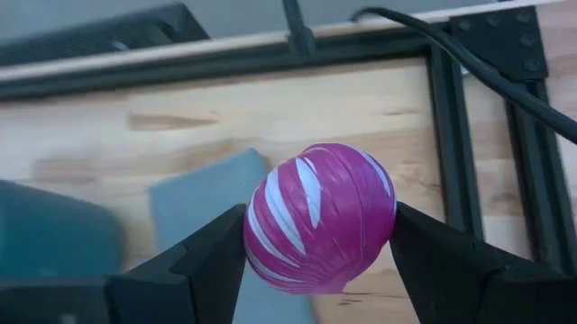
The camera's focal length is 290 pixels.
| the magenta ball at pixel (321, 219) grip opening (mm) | 42 |
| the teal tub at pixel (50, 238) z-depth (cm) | 19.4 |
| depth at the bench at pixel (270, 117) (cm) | 27.3 |
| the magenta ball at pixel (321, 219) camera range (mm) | 80 |
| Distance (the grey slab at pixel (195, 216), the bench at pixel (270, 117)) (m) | 0.110 |
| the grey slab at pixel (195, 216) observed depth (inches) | 9.4 |
